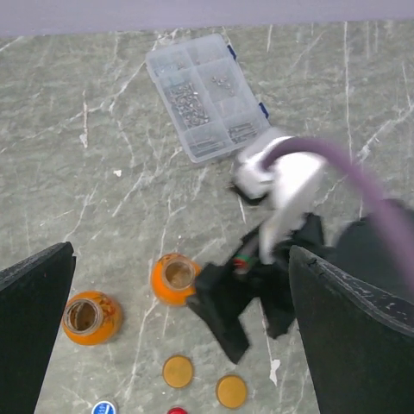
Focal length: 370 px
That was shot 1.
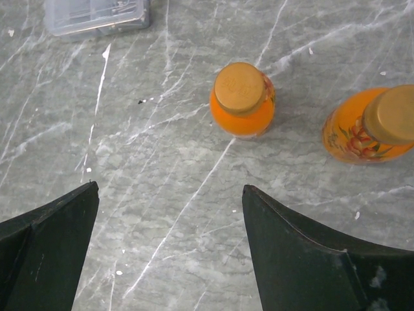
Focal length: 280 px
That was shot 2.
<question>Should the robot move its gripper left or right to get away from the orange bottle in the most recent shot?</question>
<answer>Left.</answer>
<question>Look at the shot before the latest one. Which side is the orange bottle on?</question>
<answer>Left.</answer>
